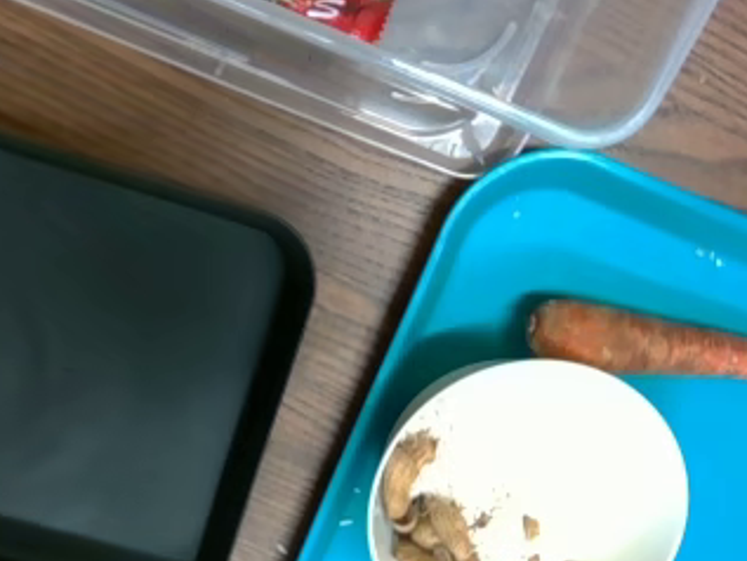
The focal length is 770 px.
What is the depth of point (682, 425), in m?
0.33
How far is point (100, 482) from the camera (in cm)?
32.2
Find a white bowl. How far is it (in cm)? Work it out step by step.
Position in the image: (599, 434)
Opposite edges: (371, 510), (686, 510)
Apparent span = 686 - 371 = 315 px
Actual span ≈ 11.7 cm
Distance from the camera = focal length * actual span / apparent span = 770 * 11.7 / 315 = 28.6 cm
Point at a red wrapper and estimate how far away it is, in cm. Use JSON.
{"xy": [354, 8], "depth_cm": 25.4}
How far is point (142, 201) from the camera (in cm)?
29.7
